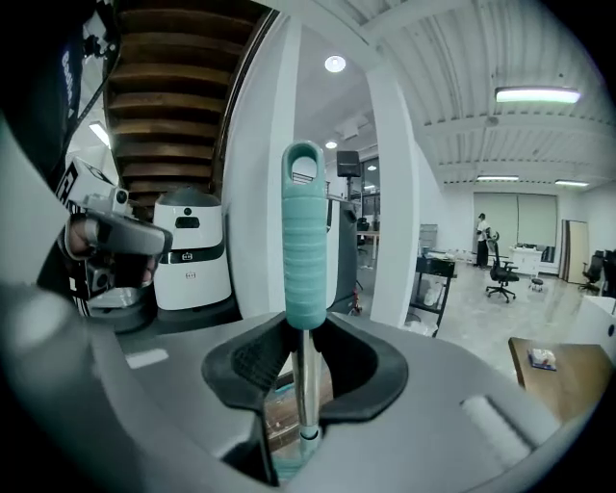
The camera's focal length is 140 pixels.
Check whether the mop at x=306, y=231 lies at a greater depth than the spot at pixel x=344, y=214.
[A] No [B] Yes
A
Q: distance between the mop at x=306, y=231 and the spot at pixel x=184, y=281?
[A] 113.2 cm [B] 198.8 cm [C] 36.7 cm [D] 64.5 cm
A
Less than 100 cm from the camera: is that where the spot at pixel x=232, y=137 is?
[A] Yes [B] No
B
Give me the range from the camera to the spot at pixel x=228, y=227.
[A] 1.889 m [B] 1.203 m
B
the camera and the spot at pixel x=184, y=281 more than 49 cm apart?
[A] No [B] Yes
B
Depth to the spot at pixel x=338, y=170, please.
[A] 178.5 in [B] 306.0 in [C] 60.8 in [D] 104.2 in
C
